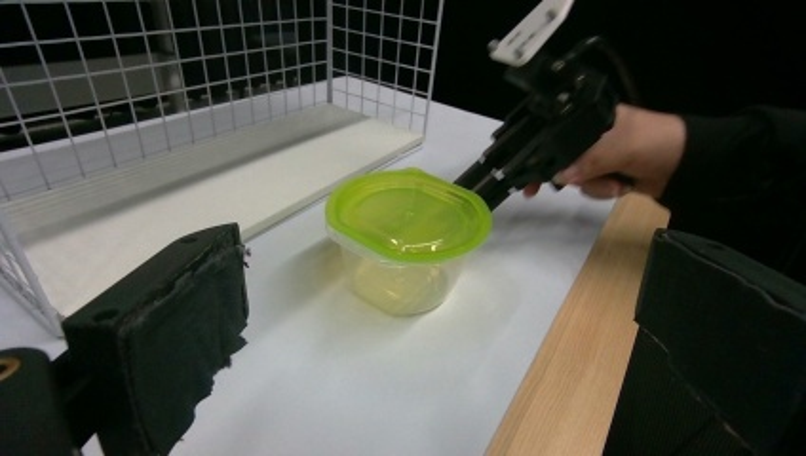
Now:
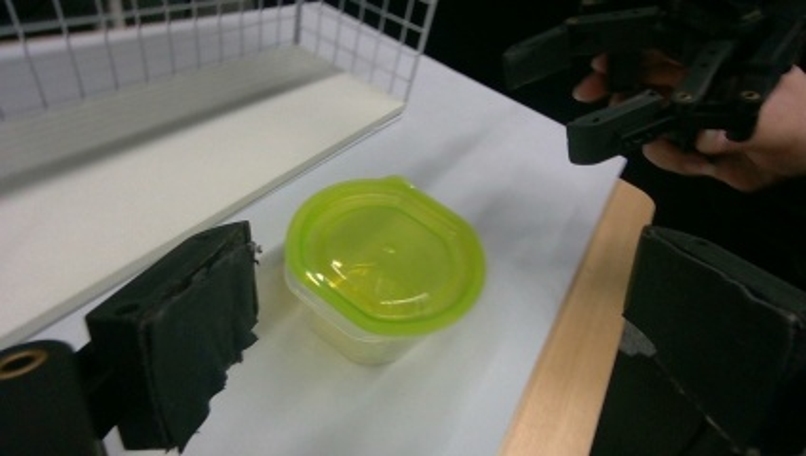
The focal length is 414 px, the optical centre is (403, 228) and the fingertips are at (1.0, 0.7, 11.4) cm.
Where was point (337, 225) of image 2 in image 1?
[365, 202]
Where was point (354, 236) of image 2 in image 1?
[379, 207]
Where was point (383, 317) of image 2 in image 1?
[406, 251]
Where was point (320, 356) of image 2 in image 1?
[358, 312]
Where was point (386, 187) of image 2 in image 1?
[405, 175]
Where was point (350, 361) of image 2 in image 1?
[386, 314]
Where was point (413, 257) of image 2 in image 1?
[429, 217]
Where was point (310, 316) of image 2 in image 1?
[351, 284]
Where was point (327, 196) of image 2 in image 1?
[356, 181]
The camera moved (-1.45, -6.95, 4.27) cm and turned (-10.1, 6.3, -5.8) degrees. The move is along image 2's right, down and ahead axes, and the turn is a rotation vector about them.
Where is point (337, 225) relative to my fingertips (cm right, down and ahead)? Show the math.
Same point in image 1: (365, 202)
Lens distortion: small
With the camera's turn undone = (365, 202) rotated by (10.1, -6.3, 5.8) degrees = (323, 120)
Shift in y = 120 − 225 = -105 px
Pixels from centre = 120 − 228 = -108 px
Depth = (focal length × move down − pixels from centre × move ahead) / shift = (414 × (-6.95) − (-108) × 4.27) / (-105) = (-2877.3 − (-461.16)) / (-105) = -2416.14 / (-105) = 23.0 cm
Right of the camera = (x − centre x) × depth / focal length = (337 − 403) × 23.0 / 414 = -3.7 cm
Down from the camera = (y − centre y) × depth / focal length = (225 − 228) × 23.0 / 414 = -0.2 cm
From the fingertips = (right, down, depth) − fingertips = (-3.7, -0.2, 23.0) − (1.0, 0.7, 11.4) = (-4.7, -0.9, 11.6) cm
Between the fingers? no
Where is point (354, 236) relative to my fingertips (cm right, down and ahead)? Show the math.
Same point in image 1: (379, 207)
Lens distortion: small
With the camera's turn undone = (379, 207) rotated by (10.1, -6.3, 5.8) degrees = (338, 127)
Shift in y = 127 − 236 = -109 px
Pixels from centre = 127 − 228 = -101 px
Depth = (focal length × move down − pixels from centre × move ahead) / shift = (414 × (-6.95) − (-101) × 4.27) / (-109) = (-2877.3 − (-431.27)) / (-109) = -2446.03 / (-109) = 22.4 cm
Right of the camera = (x − centre x) × depth / focal length = (354 − 403) × 22.4 / 414 = -2.7 cm
Down from the camera = (y − centre y) × depth / focal length = (236 − 228) × 22.4 / 414 = 0.4 cm
From the fingertips = (right, down, depth) − fingertips = (-2.7, 0.4, 22.4) − (1.0, 0.7, 11.4) = (-3.7, -0.3, 11.0) cm
Between the fingers? no
